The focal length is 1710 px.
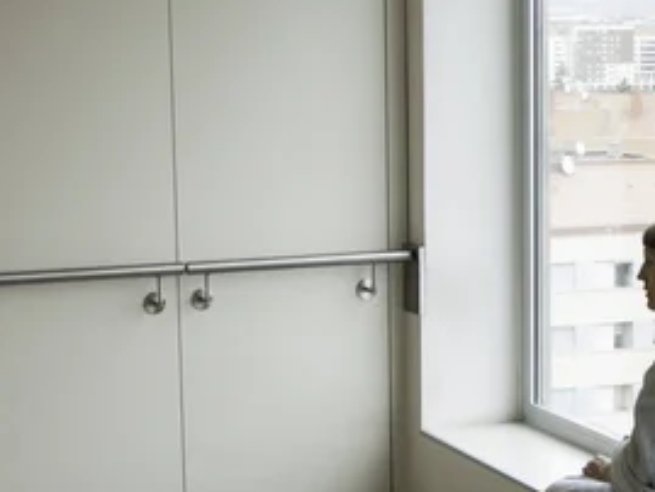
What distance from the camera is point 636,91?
4788mm

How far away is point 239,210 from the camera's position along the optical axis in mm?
5379

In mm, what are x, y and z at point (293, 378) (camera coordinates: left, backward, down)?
(110, -5510, 427)

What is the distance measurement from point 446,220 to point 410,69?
0.50 m

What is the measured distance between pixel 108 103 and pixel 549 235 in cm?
144

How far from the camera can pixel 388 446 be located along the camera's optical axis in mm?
5660

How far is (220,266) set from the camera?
5.31 meters

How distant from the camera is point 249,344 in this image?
5453 millimetres

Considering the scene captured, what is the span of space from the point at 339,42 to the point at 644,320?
135 cm

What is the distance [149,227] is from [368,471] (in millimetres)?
1105

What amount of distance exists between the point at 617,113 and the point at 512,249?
789mm

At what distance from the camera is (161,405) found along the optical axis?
5381 mm

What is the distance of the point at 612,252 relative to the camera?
506 cm

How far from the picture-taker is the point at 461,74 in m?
5.43

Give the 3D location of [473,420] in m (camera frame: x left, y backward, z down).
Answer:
(-0.48, -5.57, 0.57)

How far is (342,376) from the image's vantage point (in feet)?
18.3

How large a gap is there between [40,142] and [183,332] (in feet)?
2.43

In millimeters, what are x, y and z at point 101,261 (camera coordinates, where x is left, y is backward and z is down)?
(688, -5242, 49)
